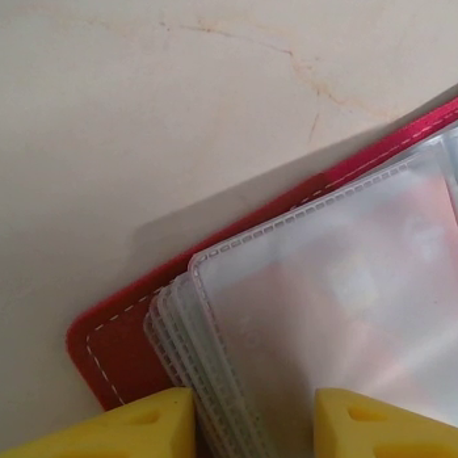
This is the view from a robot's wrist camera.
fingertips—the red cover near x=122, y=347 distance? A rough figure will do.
Around 3 cm
